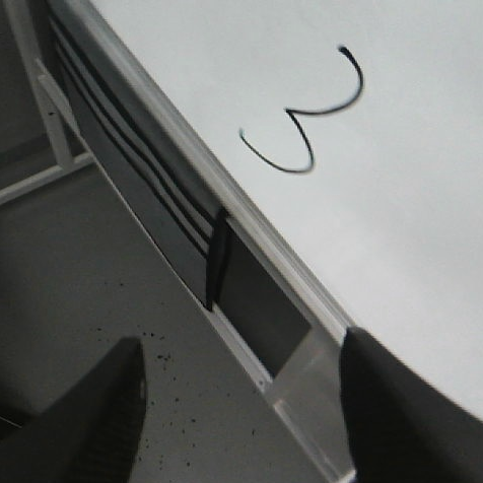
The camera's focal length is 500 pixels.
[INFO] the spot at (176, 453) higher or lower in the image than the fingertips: lower
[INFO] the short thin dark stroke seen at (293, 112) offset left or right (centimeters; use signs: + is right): +3
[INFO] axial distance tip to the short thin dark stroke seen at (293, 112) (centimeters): 22
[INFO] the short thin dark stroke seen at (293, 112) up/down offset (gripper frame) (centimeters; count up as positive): +3
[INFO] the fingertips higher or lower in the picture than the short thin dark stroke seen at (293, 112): lower
